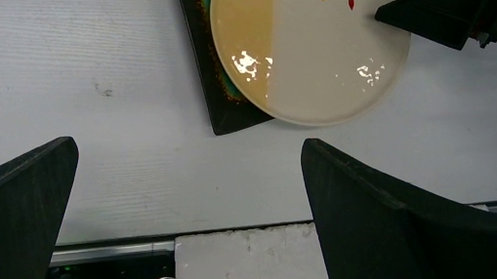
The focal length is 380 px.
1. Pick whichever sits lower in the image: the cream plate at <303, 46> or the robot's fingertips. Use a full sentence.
The robot's fingertips are lower in the image.
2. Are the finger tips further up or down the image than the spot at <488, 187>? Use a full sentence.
In the image, the finger tips appear further up.
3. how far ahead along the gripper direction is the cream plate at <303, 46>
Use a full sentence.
Along the gripper's pointing direction, the cream plate at <303, 46> lies ahead of the fingertips by 19.4 cm.
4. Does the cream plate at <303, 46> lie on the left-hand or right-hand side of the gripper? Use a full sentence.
From the hand's current position, the cream plate at <303, 46> is to the right.
